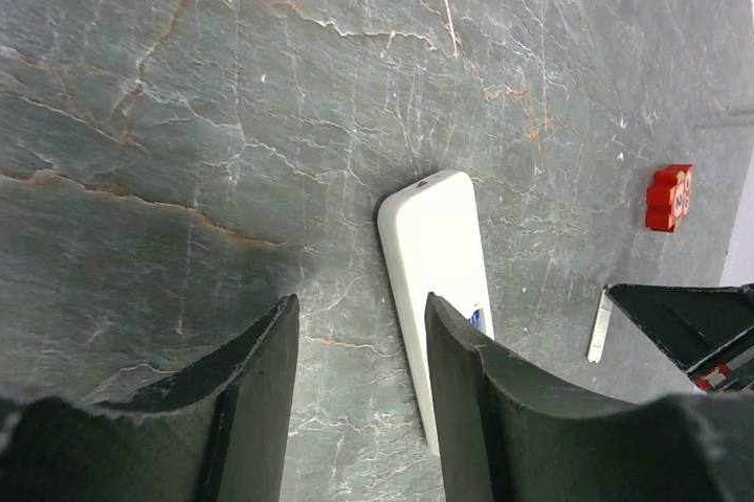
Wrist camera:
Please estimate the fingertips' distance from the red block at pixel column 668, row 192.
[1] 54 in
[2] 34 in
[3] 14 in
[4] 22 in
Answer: [3] 14 in
